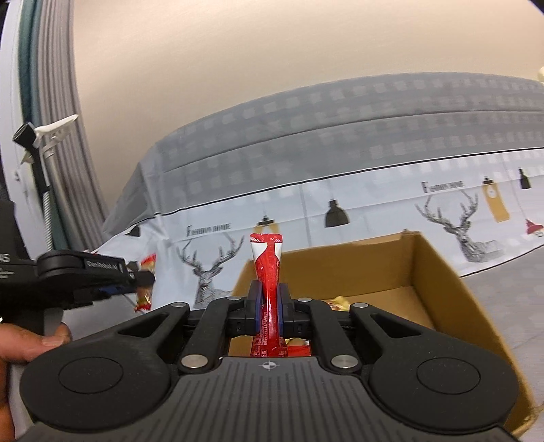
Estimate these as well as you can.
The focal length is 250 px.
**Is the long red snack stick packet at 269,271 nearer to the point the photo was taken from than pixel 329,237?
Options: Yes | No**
Yes

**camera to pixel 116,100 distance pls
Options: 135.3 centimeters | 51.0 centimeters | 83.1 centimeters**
83.1 centimeters

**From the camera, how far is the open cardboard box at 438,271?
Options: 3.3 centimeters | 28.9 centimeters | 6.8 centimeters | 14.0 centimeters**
28.9 centimeters

